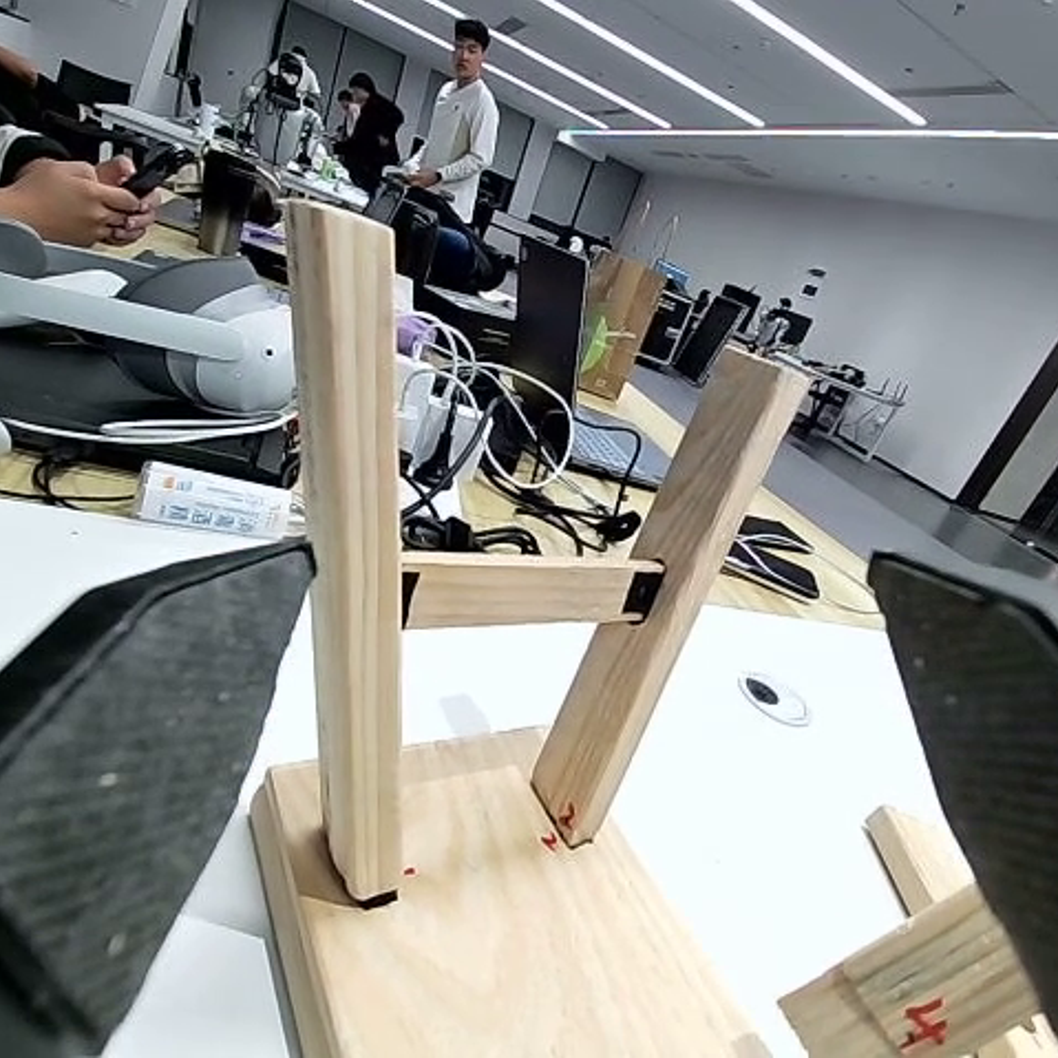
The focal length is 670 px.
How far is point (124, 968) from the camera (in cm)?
5.8
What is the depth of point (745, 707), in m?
0.487
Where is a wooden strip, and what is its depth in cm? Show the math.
Position in the image: (752, 400)
Endpoints: (554, 817), (768, 363)
Span in pixels = sqrt((768 - 554)**2 + (817 - 363)**2) = 502 px
Real span ~ 20.2 cm
Distance = focal length * real span / span in pixels = 670 * 20.2 / 502 = 27.0 cm
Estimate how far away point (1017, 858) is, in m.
0.065
